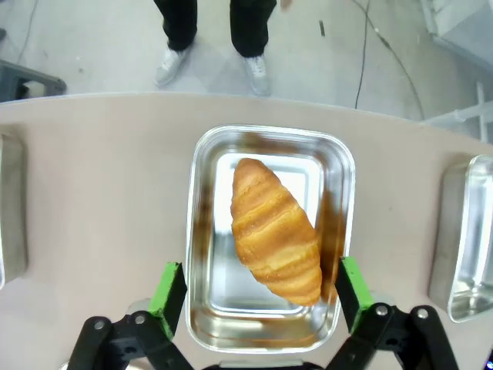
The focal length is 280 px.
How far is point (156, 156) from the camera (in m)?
0.256
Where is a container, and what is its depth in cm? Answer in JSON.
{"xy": [235, 316], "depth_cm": 25.6}
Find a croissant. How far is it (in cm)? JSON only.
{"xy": [276, 244], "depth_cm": 21.7}
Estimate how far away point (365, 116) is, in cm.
26.2
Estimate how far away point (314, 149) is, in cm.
23.1
